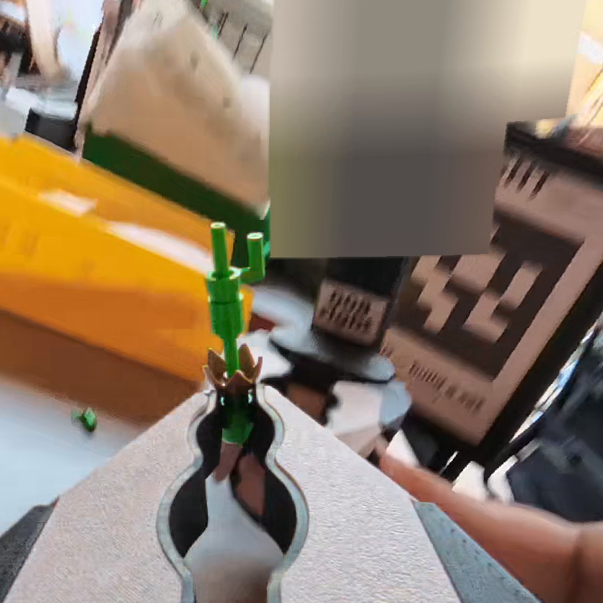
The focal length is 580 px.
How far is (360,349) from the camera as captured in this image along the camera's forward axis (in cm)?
34.9

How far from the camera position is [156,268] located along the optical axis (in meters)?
0.495

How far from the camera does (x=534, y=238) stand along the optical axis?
2.031 feet

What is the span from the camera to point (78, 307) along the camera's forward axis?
497 millimetres

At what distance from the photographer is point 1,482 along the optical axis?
29.8 cm

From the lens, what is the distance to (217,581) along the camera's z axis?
1.018 feet

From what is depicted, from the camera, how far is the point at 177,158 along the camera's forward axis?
83.5cm

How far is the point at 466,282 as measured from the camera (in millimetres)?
649
